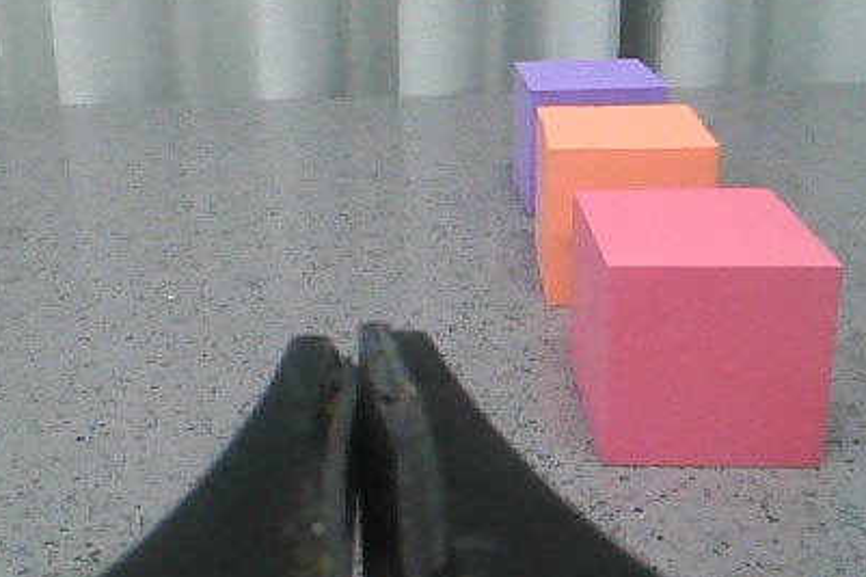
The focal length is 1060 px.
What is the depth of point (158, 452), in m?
0.310
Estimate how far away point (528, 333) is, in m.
0.375
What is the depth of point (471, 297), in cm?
40.6
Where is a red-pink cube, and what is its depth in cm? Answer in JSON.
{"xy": [709, 292], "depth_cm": 27.9}
